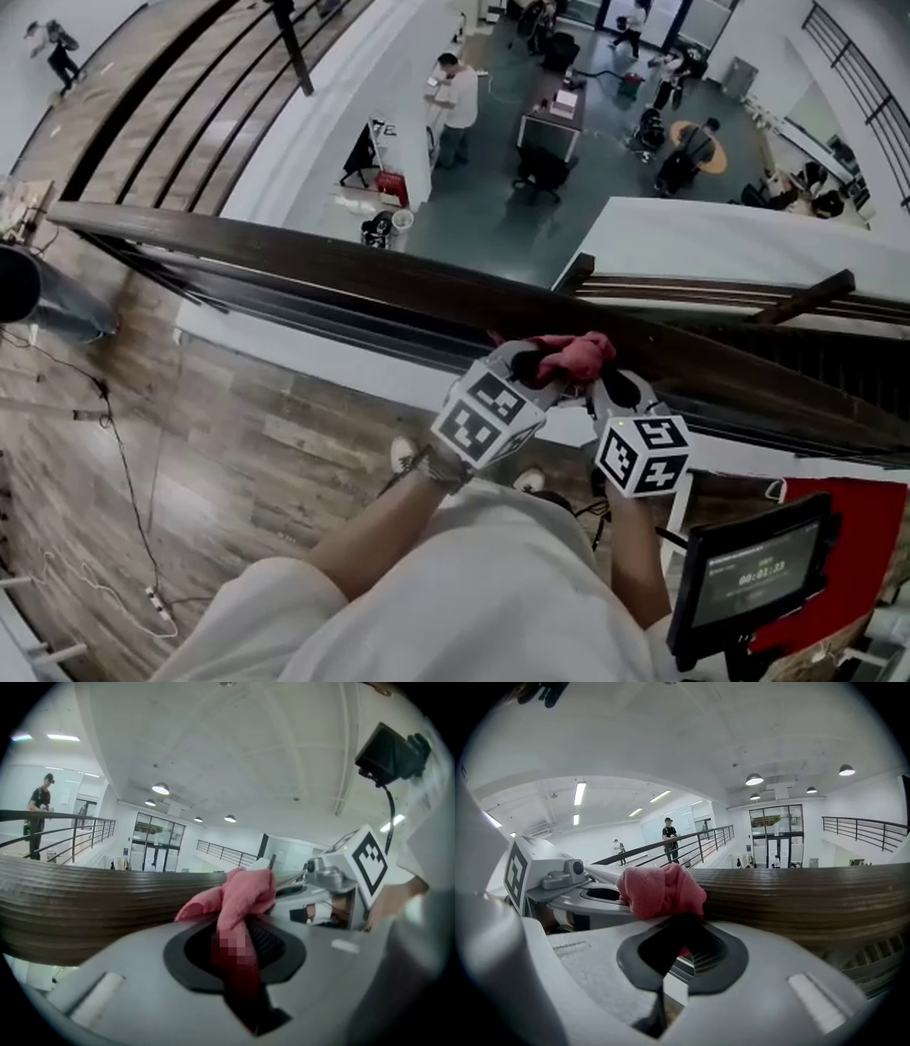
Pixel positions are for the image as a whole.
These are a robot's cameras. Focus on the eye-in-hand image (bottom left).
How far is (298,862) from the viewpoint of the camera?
5.108m

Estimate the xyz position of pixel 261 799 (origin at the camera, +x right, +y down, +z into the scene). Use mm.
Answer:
(1474, -2655, 4286)

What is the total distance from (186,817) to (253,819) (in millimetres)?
4752

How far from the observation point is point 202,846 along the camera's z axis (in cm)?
787.8

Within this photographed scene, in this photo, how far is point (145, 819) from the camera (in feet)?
17.684

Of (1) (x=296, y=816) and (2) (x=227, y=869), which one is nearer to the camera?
(1) (x=296, y=816)

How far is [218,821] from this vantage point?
22.034 feet

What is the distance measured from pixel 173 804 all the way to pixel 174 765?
2.165 meters

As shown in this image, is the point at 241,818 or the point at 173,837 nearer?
the point at 241,818

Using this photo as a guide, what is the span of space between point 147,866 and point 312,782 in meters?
9.401

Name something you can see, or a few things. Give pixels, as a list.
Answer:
- cloth [241, 895]
- rail [86, 896]

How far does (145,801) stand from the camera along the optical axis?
389.9 cm

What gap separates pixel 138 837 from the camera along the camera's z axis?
5.357m

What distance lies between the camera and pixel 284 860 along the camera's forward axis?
217.34 inches

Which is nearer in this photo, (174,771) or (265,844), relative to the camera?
(174,771)

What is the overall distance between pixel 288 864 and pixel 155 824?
27.764 ft

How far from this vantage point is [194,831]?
26.422ft

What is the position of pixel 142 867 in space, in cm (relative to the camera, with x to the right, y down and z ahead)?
(-577.2, 59.8, 596.8)
